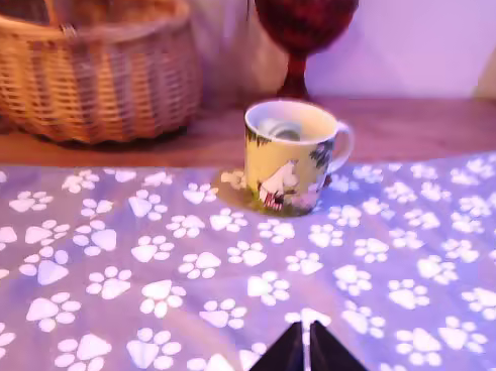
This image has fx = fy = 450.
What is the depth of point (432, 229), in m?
0.43
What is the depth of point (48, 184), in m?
0.41
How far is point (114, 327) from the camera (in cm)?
29.8
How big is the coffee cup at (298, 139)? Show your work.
Actual size ≈ 10.2 cm
Endpoints: (297, 208), (299, 101)
Apparent size = √((299 − 297)² + (208 − 101)²) = 107 px
